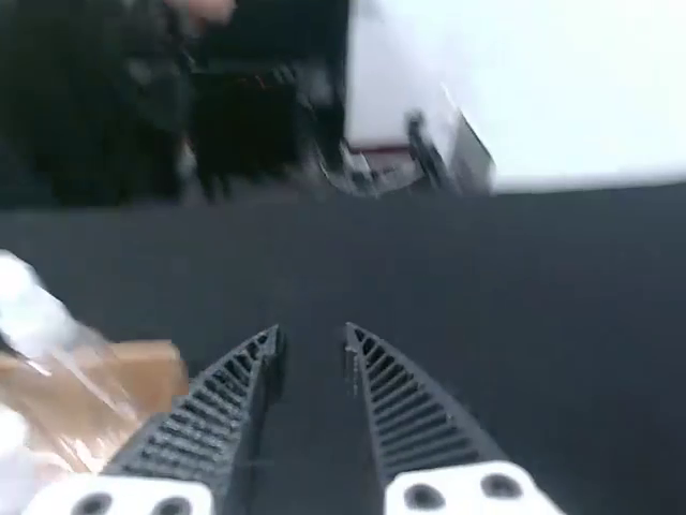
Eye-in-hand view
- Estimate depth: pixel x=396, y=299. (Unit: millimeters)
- about 340 mm
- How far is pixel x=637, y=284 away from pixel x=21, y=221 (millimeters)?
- about 477 mm
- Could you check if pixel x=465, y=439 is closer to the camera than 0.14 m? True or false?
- true
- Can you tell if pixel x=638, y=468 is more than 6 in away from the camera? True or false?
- true
